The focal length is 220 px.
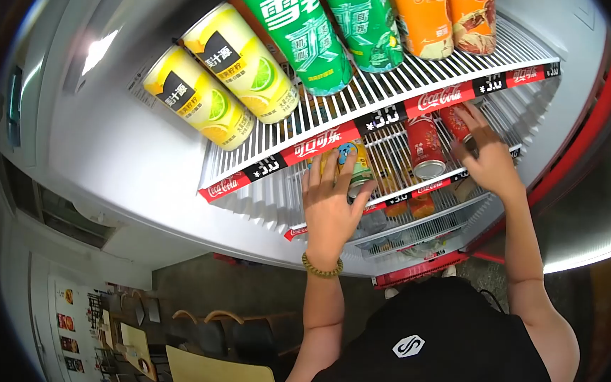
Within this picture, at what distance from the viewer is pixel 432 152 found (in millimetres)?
293

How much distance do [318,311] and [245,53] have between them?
1.354ft

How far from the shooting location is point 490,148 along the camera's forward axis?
0.791 ft

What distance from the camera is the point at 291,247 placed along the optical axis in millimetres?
430

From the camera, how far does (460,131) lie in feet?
0.940

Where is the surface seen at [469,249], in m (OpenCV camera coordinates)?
(0.862, 0.312, 0.878)

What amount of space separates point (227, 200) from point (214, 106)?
143mm

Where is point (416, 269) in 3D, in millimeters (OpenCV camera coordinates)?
(615, 438, 1041)

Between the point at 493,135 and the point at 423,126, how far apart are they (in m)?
0.128

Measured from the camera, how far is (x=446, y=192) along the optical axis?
0.514 metres

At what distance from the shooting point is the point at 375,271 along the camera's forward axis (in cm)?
111.9

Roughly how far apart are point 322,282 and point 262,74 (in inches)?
12.61

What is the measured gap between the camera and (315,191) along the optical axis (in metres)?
0.341

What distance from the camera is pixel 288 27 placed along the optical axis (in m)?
0.145

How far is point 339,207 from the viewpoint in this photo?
0.320m

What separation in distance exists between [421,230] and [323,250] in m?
0.767

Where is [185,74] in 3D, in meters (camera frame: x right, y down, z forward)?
(-0.117, -0.111, 0.164)

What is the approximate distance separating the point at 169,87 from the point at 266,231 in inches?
10.73
